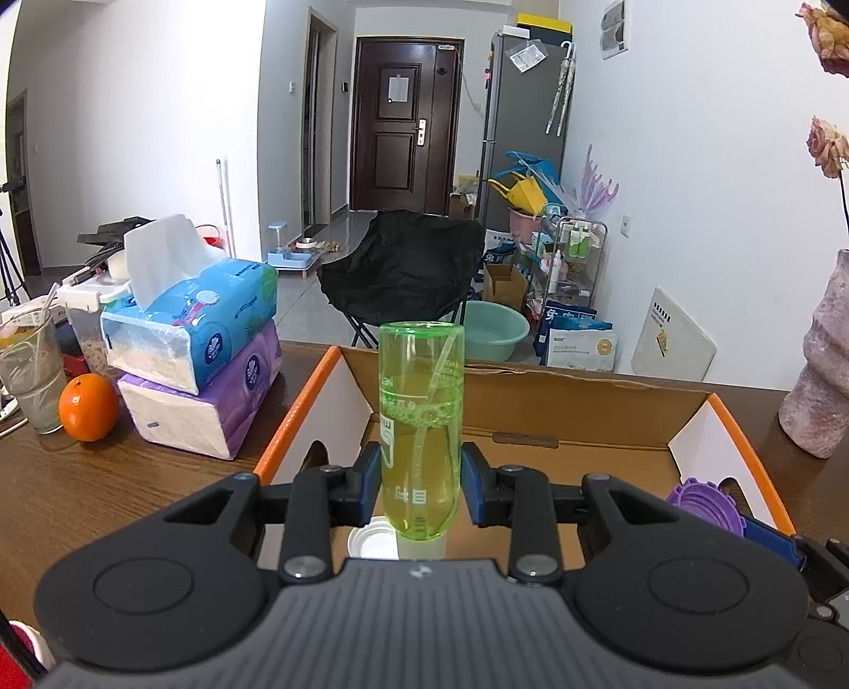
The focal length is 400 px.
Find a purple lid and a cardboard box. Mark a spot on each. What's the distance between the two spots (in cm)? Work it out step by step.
Purple lid: at (700, 498), depth ≈ 16.4 cm
Cardboard box: at (505, 285), depth ≈ 206.4 cm
Offset across the image ≈ 52.4 cm
Depth offset = 206.4 - 16.4 = 190.0 cm
Distance = √(offset across the image² + depth offset²) = √(52.4² + 190.0²) = 197.1 cm
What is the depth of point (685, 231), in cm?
105.0
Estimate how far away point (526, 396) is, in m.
0.308
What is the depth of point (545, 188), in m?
2.163
